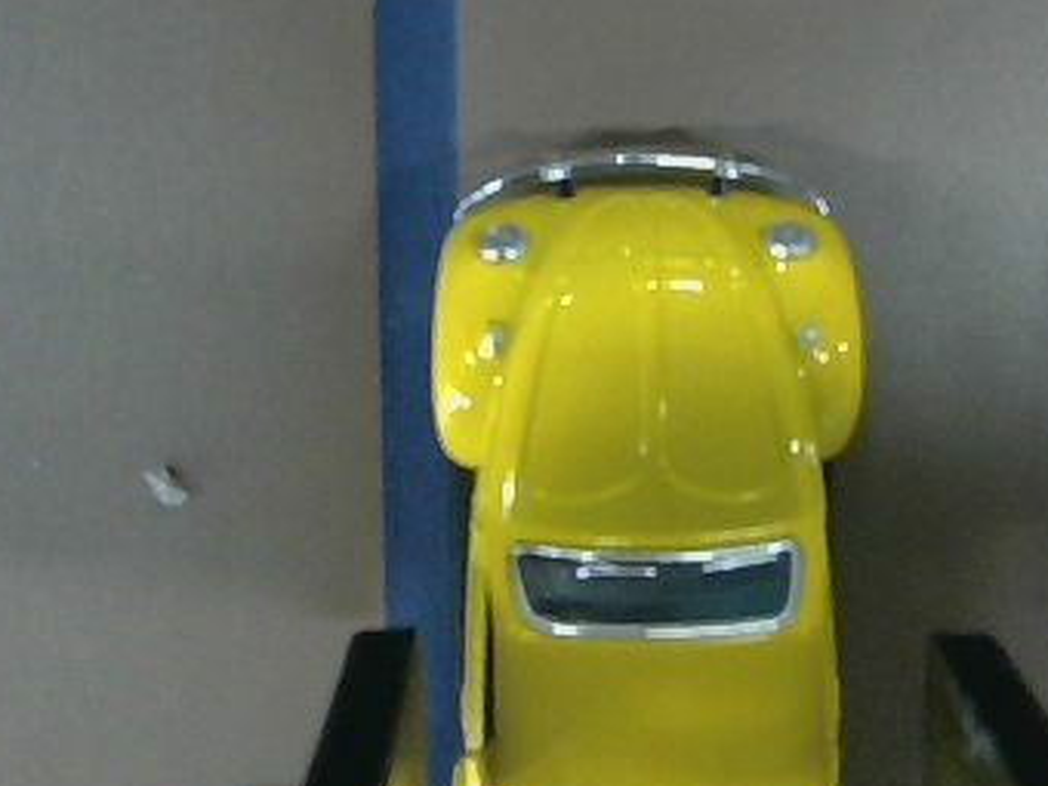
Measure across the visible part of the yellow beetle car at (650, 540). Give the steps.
Physical size ≈ 3.8 cm
Edges: (470, 540), (827, 540)
Size in pixels = 827 − 470 = 357 px
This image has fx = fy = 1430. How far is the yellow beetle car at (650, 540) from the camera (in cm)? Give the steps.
Depth = focal length × physical size ÷ size in pixels = 1430 × 3.8 ÷ 357 = 15.2 cm
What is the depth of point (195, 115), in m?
0.174
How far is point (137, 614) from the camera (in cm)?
18.4
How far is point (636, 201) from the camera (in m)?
0.156
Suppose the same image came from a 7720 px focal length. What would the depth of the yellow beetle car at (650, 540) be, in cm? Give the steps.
Depth = focal length × physical size ÷ size in pixels = 7720 × 3.8 ÷ 357 = 82.2 cm
